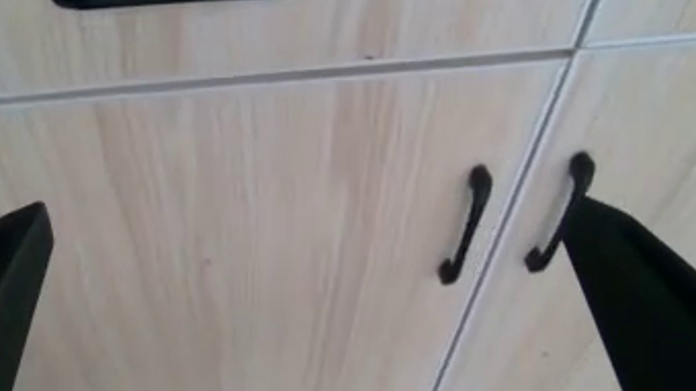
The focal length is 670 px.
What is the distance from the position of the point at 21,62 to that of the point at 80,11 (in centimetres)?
4.3

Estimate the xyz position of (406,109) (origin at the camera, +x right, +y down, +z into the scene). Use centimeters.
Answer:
(3.3, -4.9, 40.8)

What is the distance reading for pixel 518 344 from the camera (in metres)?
0.663

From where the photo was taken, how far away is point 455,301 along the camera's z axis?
58.0 cm

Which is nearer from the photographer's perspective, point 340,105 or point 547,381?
point 340,105

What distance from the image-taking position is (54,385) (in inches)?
22.15

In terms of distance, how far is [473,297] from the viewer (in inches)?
22.89

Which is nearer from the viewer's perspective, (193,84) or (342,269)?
(193,84)

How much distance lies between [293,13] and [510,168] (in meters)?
0.197

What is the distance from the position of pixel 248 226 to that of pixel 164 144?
0.093 meters

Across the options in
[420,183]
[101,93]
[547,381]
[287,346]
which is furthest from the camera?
[547,381]

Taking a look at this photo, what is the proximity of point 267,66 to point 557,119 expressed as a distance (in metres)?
0.193

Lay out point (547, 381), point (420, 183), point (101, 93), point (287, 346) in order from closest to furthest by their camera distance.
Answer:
point (101, 93)
point (420, 183)
point (287, 346)
point (547, 381)

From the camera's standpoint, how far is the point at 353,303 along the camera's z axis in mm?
550

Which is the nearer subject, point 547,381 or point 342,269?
point 342,269

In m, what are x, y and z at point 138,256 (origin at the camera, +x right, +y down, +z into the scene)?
(-0.145, 0.043, 0.450)

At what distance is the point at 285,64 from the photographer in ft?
1.200

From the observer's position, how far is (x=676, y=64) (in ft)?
1.433

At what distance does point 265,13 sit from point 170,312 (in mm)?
263

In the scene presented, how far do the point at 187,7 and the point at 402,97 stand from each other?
135 mm

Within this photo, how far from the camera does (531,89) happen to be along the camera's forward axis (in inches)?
16.58

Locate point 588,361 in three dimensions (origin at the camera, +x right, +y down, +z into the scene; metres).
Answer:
(0.248, 0.174, 0.721)

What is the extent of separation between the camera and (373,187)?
0.451 metres
